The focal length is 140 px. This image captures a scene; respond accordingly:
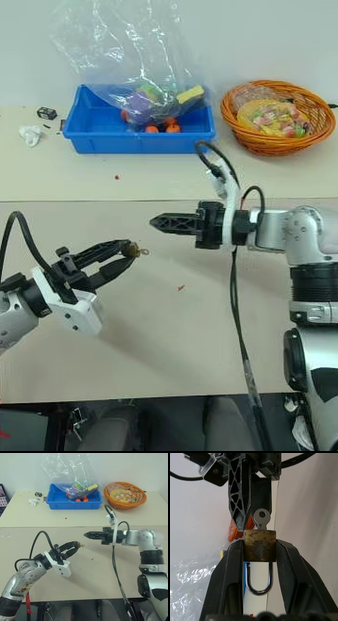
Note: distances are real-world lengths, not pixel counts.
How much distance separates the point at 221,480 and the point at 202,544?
50.9 cm

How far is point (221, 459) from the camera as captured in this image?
0.458 feet

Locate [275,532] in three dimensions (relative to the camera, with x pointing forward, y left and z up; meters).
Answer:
(0.101, -0.015, 0.003)

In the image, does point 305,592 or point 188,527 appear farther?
point 188,527

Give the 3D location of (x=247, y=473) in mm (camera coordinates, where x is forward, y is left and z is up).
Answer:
(128, 6, 59)

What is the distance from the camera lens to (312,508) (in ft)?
0.799

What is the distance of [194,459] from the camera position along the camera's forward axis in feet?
0.560

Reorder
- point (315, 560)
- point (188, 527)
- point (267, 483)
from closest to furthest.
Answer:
point (267, 483) → point (315, 560) → point (188, 527)

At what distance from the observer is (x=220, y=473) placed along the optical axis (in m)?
0.193

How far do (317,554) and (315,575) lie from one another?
0.150 m

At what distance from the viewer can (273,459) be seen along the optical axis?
134 mm

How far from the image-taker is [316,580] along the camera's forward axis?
0.063 meters

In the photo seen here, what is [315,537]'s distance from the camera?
8.55 inches

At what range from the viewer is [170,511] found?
636 mm

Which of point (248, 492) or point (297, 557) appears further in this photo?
point (248, 492)

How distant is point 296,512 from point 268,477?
15.4 cm

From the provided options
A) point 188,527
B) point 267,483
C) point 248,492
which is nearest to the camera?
point 248,492

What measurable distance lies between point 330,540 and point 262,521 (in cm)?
12.6

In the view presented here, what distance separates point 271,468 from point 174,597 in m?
0.553

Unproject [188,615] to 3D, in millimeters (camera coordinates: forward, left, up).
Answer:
(465, 228, -277)

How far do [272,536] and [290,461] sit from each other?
0.438 feet

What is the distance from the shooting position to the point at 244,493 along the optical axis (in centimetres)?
12.2
